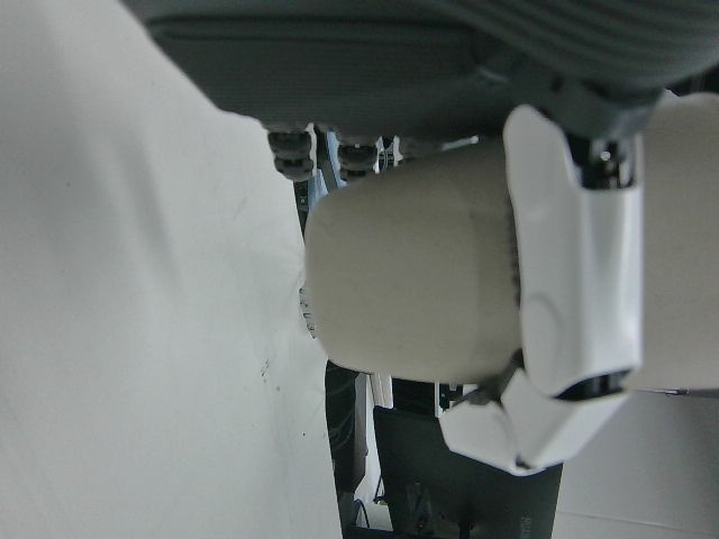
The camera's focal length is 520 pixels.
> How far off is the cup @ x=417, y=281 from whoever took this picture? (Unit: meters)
About 0.110 m.
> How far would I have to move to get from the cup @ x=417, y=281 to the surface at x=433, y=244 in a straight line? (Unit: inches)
About 0.3 in.
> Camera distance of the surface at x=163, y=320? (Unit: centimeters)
About 36.0 cm.
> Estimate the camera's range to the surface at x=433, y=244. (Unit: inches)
About 4.3 in.
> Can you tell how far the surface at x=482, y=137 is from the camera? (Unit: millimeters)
About 115 mm.
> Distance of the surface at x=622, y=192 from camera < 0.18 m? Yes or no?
Yes.
